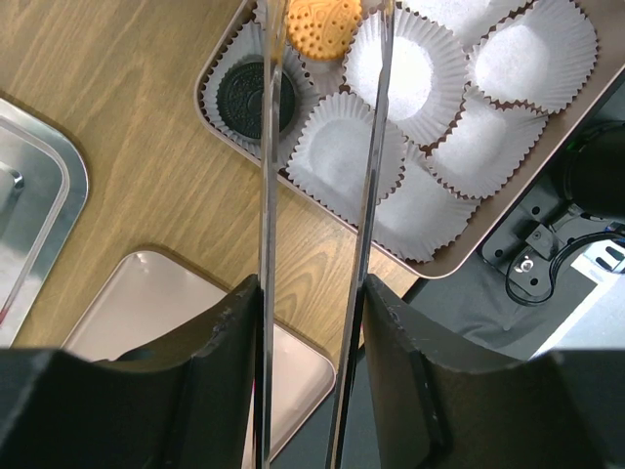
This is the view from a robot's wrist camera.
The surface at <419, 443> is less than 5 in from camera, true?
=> Yep.
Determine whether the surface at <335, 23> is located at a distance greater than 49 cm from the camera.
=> Nope.
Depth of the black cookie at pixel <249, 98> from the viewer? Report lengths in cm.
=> Around 23.5 cm.
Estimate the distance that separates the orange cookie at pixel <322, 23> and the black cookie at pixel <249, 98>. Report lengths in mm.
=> Around 63 mm.
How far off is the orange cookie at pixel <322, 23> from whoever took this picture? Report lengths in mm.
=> Around 230 mm.
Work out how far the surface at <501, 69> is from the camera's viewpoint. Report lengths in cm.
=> Around 25.0 cm.
